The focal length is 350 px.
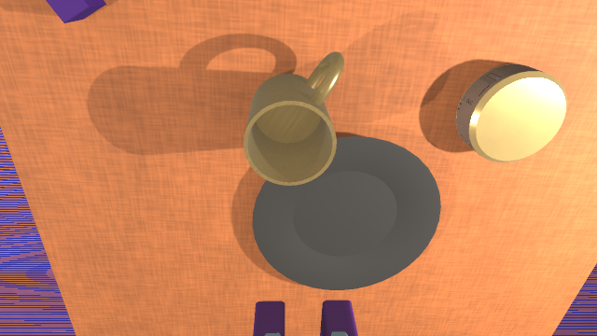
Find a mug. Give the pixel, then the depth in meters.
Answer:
[291,129], 0.332 meters

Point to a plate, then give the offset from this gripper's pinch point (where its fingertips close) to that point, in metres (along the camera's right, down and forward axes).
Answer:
(350, 217), offset (0.055, 0.008, 0.276)

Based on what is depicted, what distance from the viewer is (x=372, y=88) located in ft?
1.053

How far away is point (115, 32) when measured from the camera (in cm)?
28.8

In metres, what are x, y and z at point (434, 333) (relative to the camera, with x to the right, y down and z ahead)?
(0.190, 0.232, 0.493)

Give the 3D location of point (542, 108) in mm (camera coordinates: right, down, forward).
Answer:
(209, -51, 301)

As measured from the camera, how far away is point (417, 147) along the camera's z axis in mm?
352

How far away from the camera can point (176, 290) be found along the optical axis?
430 mm

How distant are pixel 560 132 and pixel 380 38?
212 millimetres

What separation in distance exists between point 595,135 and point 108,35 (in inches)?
18.41

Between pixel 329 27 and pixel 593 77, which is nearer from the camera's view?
pixel 329 27

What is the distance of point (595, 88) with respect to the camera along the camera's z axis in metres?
0.331

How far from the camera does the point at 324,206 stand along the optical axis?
376 millimetres

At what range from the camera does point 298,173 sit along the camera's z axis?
0.936 feet

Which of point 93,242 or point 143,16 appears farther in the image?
point 93,242

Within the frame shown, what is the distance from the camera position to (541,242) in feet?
1.381

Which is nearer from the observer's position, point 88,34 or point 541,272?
point 88,34

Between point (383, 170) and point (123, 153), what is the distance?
10.06 inches

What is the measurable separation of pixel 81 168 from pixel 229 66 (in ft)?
0.595

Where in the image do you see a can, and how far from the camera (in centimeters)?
[511, 112], 30.1 centimeters
